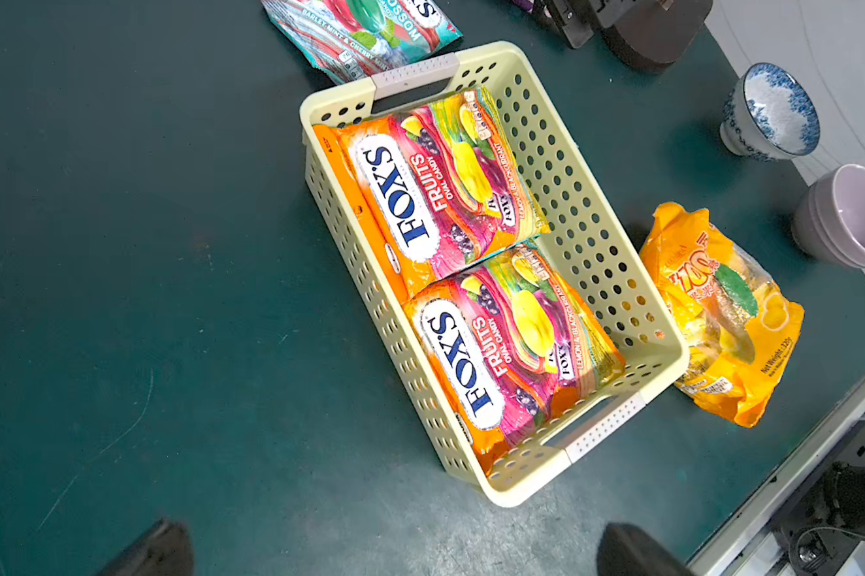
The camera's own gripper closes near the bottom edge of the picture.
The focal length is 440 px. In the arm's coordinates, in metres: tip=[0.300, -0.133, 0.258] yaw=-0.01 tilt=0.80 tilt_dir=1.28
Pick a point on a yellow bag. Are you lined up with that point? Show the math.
Yellow bag: at (735, 317)
Going straight down, the gripper lands at: (302, 474)
Offset right in the image ≈ 0.387 m
Offset up in the image ≈ 0.125 m
Image right, in the arm's axes = (cos(yaw), sin(yaw)) = (cos(-0.01), sin(-0.01)) = (1.000, -0.010)
Image up, in the arm's axes = (-sin(yaw), cos(yaw)) = (0.010, 1.000)
Move = offset right * image right + offset up * image up = 0.387 * (1.000, -0.010) + 0.125 * (0.010, 1.000) = (0.388, 0.121) m
New position = tip + move = (0.300, -0.133) + (0.388, 0.121) = (0.688, -0.012) m
Length of the move = sqrt(0.388^2 + 0.121^2) = 0.406 m
Lined up (within 0.02 m)? 0.406 >= 0.02, so no
